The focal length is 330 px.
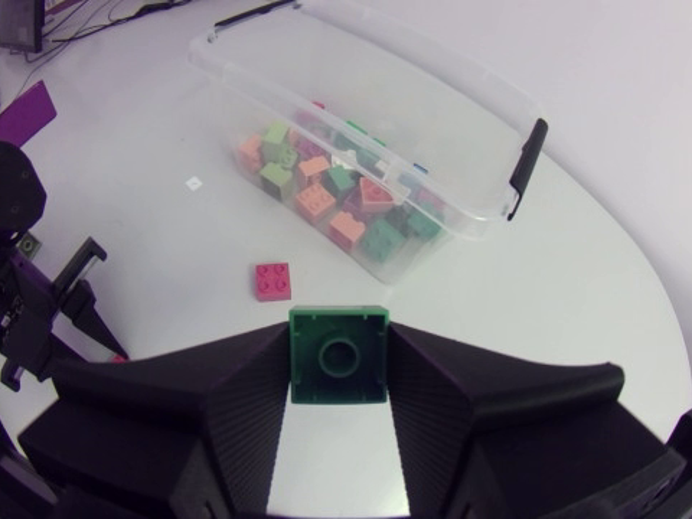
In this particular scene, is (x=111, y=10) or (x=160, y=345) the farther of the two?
(x=111, y=10)

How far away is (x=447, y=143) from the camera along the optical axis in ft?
1.073

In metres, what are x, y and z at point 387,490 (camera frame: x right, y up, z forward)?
(0.038, -0.214, 0.247)

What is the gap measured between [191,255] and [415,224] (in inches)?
9.15

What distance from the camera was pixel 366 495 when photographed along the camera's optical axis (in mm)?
243

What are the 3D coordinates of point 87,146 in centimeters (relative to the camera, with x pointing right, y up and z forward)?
(-38.9, 16.4, 35.7)

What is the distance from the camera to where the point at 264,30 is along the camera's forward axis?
0.853 ft

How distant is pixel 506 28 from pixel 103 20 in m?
1.020

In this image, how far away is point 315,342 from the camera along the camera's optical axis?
9.6 centimetres

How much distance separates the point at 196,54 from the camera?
0.666 ft

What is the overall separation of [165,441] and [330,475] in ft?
0.889

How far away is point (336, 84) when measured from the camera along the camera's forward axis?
356mm

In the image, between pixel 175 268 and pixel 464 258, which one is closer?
pixel 175 268

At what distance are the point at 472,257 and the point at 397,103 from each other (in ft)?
0.645

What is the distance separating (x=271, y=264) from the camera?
0.306 m

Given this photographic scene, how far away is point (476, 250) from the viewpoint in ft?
1.217

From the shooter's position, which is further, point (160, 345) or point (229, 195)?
point (229, 195)

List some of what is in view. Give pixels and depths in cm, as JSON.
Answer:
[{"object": "green brick", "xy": [338, 358], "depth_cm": 9.6}]
